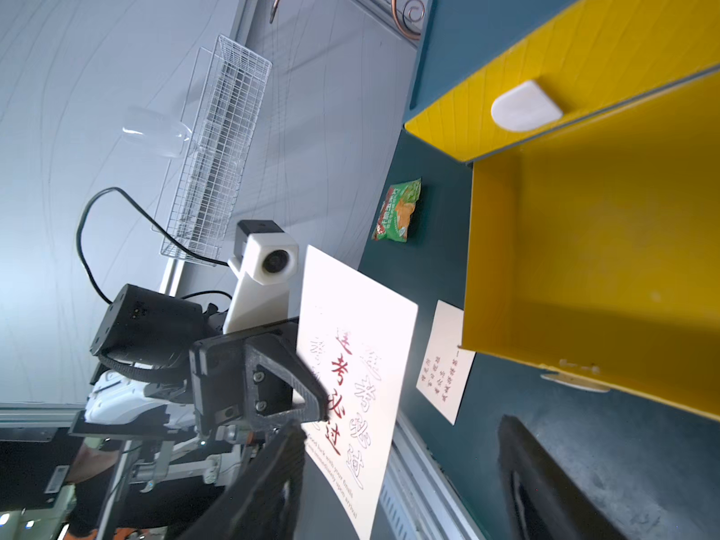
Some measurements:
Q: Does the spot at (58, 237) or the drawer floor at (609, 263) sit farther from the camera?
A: the spot at (58, 237)
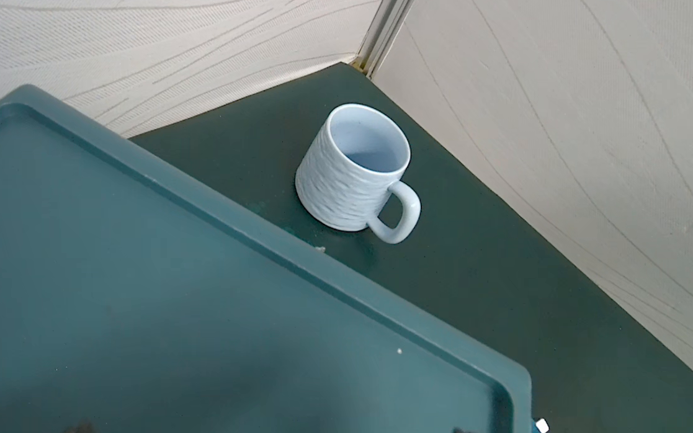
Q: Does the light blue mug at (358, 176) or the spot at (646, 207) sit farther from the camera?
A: the spot at (646, 207)
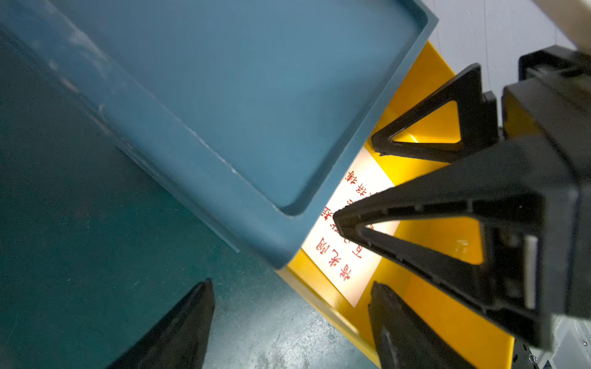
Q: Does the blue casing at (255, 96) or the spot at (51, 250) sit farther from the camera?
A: the spot at (51, 250)
